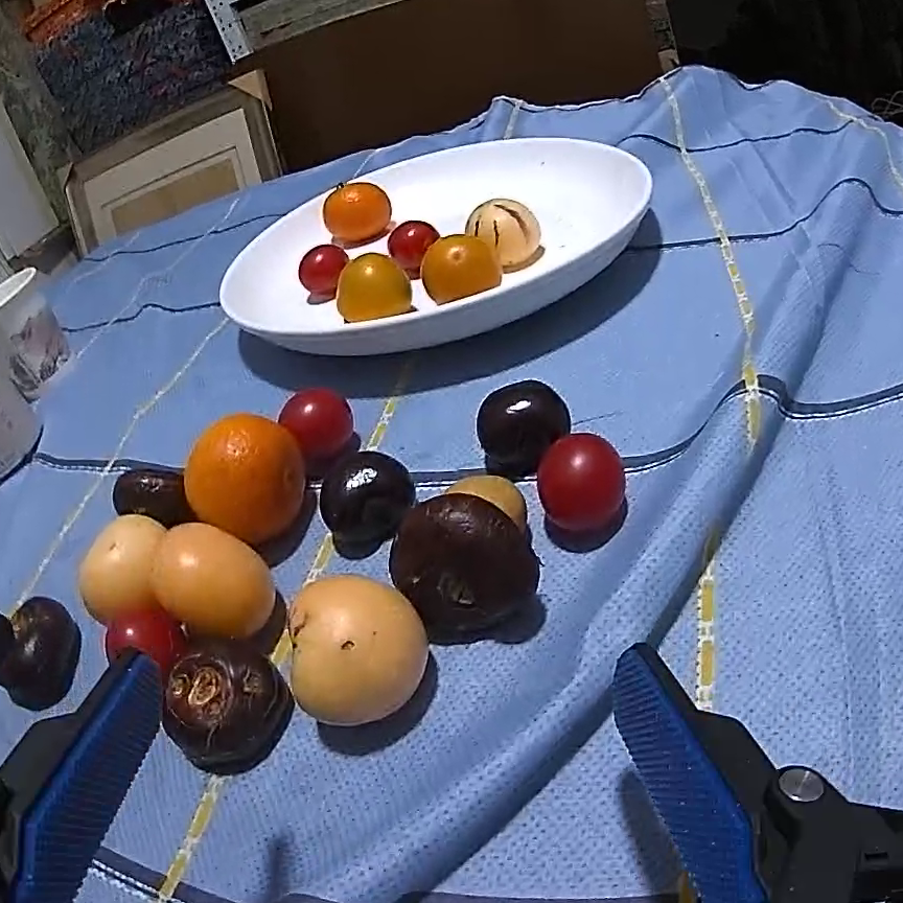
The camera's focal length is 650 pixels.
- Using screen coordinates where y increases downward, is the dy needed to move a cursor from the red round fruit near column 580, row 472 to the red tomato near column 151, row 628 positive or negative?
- Positive
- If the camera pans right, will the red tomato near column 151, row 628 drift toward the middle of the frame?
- No
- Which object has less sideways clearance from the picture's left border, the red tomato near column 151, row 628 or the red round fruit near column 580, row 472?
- The red tomato
